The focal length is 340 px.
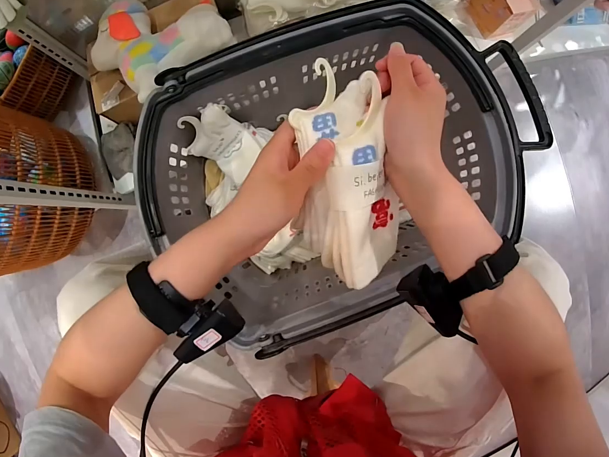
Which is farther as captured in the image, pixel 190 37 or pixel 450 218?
pixel 190 37

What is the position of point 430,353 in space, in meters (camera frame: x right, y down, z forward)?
(0.145, 0.148, 0.358)

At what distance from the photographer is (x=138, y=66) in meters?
0.42

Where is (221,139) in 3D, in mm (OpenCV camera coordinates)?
(-128, -136, 498)

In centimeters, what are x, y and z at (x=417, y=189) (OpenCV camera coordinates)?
(8.5, -2.9, 24.5)

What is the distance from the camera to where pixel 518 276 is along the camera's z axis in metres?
0.23

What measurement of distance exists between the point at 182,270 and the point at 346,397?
0.27m

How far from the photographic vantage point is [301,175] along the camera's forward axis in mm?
247

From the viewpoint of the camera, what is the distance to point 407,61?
0.24 meters

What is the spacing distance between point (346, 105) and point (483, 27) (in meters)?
0.64

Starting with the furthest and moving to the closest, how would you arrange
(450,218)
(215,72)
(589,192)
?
(589,192) → (215,72) → (450,218)

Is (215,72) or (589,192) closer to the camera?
(215,72)

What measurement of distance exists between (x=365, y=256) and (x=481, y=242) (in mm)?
97

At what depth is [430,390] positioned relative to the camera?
1.123ft

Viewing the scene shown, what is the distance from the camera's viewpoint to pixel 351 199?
10.05 inches

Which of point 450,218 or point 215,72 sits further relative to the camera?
point 215,72

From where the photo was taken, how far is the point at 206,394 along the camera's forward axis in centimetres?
34.4

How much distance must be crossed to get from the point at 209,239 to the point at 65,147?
475mm

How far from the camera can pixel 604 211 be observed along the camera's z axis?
0.77 m

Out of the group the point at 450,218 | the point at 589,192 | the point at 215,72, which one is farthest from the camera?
the point at 589,192

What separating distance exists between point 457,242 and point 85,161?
2.100 ft

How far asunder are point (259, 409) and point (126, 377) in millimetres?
175

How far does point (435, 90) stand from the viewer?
0.797 ft
